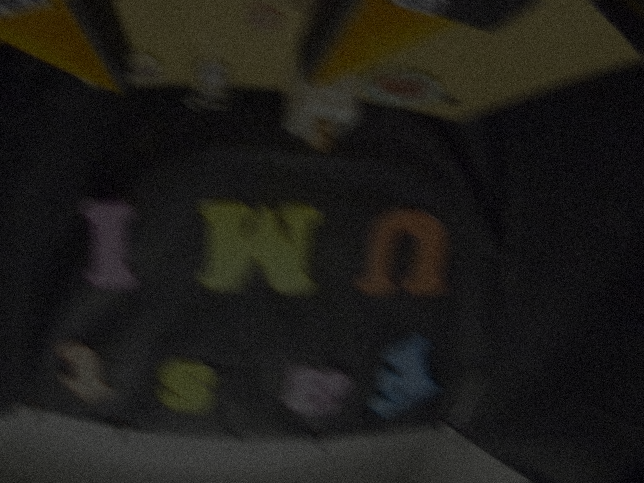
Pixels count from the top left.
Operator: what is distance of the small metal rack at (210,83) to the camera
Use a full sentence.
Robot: The estimated depth of the small metal rack at (210,83) from the camera is 68.8 centimetres.
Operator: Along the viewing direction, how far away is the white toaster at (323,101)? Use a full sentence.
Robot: The distance from the camera to the white toaster at (323,101) comes out to 64.4 centimetres.
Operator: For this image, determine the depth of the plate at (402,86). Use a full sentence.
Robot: From where the picture was taken, the plate at (402,86) is about 82.0 centimetres away.
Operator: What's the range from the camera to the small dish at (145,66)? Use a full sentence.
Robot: Along the camera's viewing axis, the small dish at (145,66) is 60.8 centimetres out.
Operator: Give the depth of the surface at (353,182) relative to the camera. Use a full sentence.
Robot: The z-distance from the camera to the surface at (353,182) is 107.5 centimetres.
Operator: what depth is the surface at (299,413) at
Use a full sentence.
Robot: The surface at (299,413) appears at a camera distance of 124.5 centimetres.
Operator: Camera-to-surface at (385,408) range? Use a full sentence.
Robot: The surface at (385,408) lies at roughly 137.4 centimetres from the camera.
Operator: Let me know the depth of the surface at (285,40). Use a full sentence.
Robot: The estimated depth of the surface at (285,40) from the camera is 59.0 centimetres.
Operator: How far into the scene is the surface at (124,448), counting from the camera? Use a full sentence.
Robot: From the viewpoint of this photo, the surface at (124,448) is 115.2 centimetres away.
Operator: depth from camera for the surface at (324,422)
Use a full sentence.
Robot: The surface at (324,422) has a depth from the camera of 129.6 centimetres.
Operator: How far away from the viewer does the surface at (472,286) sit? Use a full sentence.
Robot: The surface at (472,286) has a depth from the camera of 132.0 centimetres.
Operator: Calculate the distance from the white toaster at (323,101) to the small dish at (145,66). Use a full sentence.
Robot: distance from the white toaster at (323,101) to the small dish at (145,66) is roughly 40.0 centimetres
